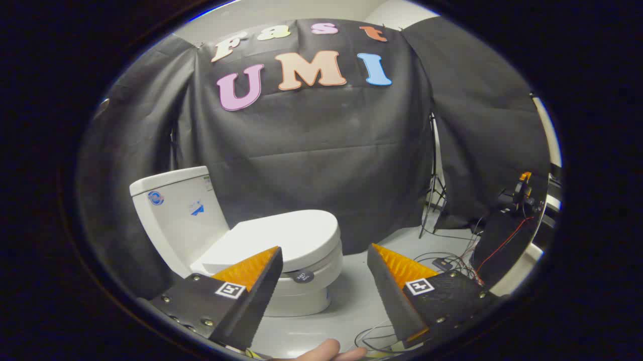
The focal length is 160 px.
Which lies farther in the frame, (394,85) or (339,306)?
(394,85)

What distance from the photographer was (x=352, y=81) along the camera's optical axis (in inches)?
28.51

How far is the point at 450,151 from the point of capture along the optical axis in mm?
836

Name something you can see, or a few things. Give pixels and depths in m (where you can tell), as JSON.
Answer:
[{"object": "light stand", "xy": [429, 200]}, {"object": "small dark round tag", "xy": [303, 276]}, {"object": "small black box", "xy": [444, 261], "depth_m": 0.623}, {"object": "lid", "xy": [286, 238]}]

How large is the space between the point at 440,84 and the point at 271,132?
116.1cm

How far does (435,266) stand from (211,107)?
1646 millimetres

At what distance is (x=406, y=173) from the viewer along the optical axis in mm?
880

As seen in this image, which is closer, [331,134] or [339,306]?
[339,306]

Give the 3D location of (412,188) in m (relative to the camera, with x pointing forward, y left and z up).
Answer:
(0.928, -0.543, -0.009)

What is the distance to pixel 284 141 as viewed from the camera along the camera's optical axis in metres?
0.78

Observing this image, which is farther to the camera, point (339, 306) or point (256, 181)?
point (256, 181)

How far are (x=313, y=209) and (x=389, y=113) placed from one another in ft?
2.42

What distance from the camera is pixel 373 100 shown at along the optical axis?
0.76 m

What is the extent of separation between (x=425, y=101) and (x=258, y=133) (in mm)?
1036

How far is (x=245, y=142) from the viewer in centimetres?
77.0

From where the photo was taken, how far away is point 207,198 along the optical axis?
54.9 centimetres

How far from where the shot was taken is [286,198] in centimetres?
84.8

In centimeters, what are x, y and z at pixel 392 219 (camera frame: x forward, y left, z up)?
(96.3, -42.3, -23.4)
